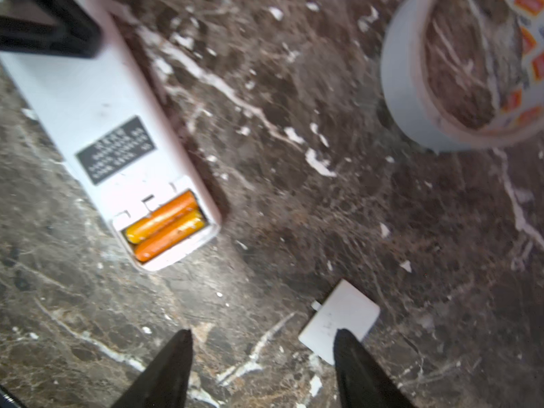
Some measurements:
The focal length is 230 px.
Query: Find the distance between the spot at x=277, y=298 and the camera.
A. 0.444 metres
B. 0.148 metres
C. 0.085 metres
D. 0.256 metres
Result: B. 0.148 metres
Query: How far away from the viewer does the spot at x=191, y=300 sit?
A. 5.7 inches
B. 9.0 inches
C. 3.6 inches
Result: A. 5.7 inches
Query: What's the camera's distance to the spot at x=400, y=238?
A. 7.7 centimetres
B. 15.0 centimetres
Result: B. 15.0 centimetres
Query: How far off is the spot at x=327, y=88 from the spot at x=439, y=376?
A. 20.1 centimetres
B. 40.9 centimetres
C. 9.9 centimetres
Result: A. 20.1 centimetres
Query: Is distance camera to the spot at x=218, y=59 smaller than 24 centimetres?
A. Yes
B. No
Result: A. Yes
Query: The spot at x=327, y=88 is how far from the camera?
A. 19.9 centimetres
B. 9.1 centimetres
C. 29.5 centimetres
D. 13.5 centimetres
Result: D. 13.5 centimetres
